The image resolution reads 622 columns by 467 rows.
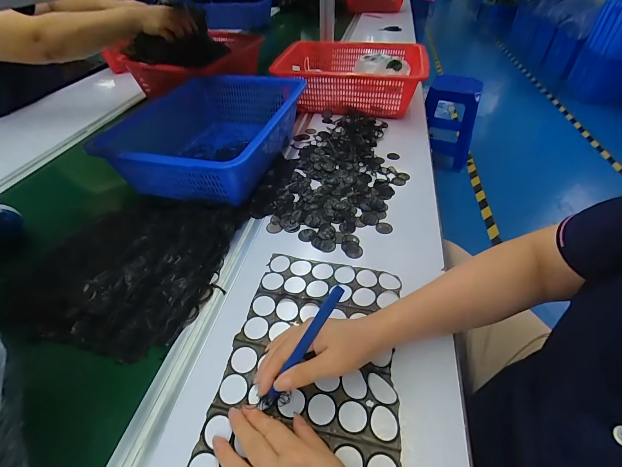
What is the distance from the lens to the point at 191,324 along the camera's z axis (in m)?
0.403

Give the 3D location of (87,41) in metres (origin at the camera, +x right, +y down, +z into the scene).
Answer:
(-0.549, -0.471, 0.764)

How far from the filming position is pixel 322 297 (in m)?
0.427

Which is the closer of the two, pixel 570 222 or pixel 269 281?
pixel 570 222

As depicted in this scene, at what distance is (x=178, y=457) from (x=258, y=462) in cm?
8.7

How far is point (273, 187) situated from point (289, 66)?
19.05 inches

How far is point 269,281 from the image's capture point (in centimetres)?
44.9

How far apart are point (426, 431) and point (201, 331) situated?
0.913 ft

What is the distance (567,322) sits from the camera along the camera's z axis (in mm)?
275

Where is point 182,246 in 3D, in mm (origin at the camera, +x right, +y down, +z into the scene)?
(-207, 20, 502)

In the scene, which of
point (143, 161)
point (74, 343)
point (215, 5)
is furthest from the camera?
point (215, 5)

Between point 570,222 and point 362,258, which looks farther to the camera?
point 362,258

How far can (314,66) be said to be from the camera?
97.9 centimetres

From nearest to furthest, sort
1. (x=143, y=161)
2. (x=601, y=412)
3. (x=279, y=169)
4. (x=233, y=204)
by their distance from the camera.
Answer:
(x=601, y=412) < (x=143, y=161) < (x=233, y=204) < (x=279, y=169)

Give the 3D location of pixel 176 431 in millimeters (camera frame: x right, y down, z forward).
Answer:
(-136, 201, 316)

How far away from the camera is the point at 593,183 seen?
5.679ft

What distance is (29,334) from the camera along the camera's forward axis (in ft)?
1.323

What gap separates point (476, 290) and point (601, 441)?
0.161 meters

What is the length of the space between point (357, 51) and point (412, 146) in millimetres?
416

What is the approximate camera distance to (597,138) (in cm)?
207.9

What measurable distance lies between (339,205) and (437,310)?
282 mm

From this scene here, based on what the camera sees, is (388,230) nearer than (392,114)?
Yes

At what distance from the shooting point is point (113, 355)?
1.271 feet
